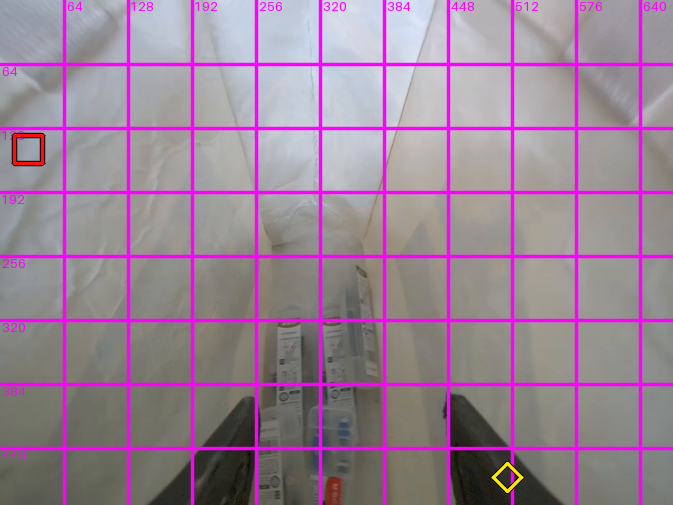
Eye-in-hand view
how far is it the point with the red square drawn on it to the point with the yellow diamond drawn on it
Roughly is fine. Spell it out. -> one hundred forty-four millimetres
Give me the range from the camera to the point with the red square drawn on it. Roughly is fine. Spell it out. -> eighty-two millimetres
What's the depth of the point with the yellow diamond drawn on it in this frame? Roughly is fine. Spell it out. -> sixty millimetres
